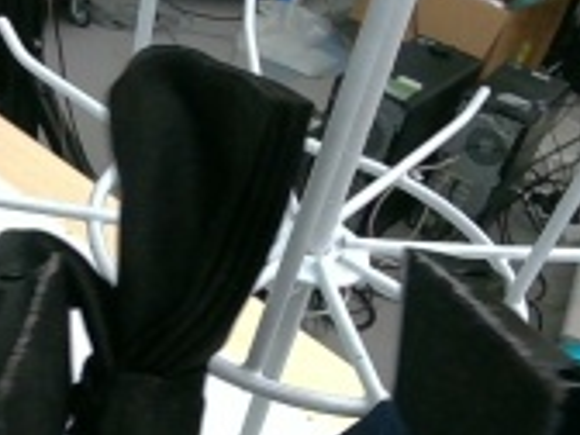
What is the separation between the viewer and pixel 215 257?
3.89 inches

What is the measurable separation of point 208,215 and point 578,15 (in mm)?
2728

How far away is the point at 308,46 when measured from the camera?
8.471 ft

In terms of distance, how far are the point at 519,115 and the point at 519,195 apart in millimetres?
313

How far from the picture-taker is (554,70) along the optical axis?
2.71 metres

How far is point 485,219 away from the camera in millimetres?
1789

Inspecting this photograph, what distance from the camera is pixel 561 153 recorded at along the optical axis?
2221mm

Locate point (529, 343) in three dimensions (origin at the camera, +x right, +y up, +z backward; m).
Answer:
(0.024, -0.013, -0.082)

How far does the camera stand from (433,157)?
1.72 metres

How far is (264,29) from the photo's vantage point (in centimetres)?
261.9

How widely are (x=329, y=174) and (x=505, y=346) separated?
0.09 metres

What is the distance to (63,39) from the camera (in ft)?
7.71

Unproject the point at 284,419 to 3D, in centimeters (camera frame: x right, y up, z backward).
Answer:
(-0.4, -10.7, -39.4)

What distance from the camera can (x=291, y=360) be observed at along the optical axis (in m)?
0.45

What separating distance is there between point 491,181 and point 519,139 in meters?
0.10

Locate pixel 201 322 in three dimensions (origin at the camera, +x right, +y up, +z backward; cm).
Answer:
(-1.2, -1.4, -10.1)
